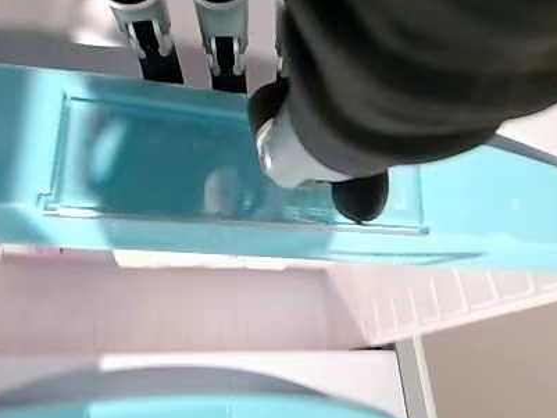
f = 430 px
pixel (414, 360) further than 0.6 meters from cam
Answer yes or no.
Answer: no
